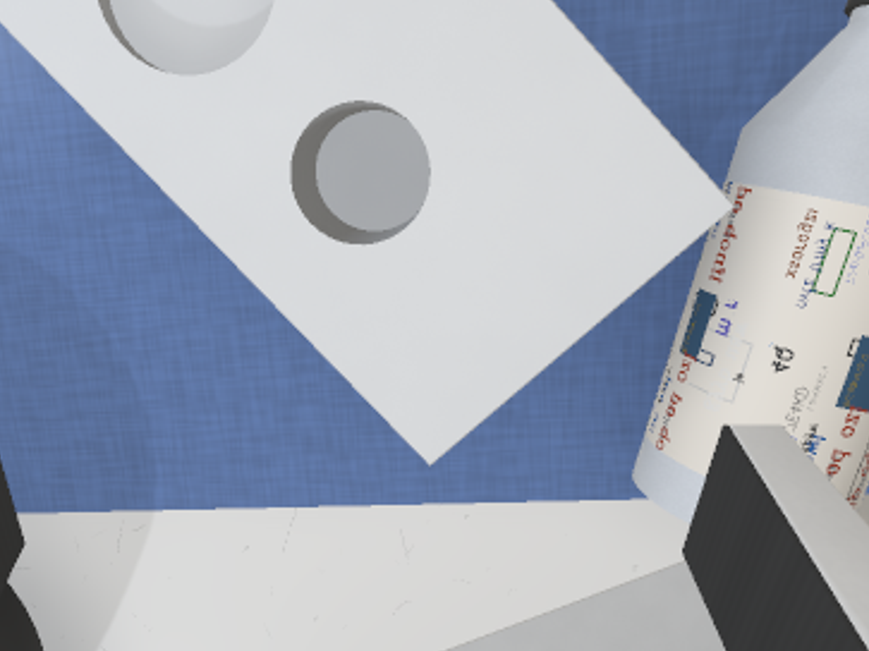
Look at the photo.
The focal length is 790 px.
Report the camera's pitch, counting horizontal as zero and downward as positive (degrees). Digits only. 78
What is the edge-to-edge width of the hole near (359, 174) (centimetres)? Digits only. 3.7
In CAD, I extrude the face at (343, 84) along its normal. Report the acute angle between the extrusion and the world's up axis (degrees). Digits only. 0
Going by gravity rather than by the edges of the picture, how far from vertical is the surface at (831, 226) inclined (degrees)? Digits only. 65
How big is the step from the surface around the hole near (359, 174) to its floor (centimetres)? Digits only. 4.1
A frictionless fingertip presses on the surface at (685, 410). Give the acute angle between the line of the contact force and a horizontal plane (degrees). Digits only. 25
